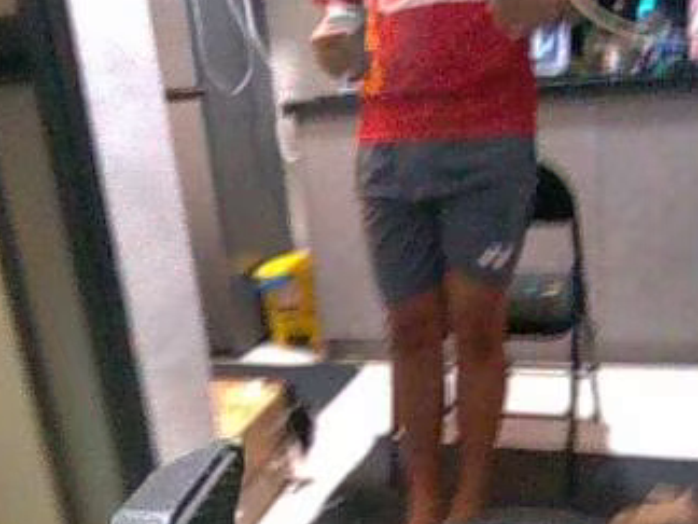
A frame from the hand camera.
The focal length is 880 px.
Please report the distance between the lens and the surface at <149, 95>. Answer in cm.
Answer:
141.9 centimetres
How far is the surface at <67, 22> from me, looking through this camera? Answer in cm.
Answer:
124.8 centimetres
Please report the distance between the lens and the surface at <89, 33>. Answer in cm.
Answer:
129.2 centimetres
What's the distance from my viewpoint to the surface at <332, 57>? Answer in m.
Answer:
1.531 metres
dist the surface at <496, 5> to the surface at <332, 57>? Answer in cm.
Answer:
31.5 centimetres
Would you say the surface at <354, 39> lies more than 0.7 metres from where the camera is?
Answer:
yes
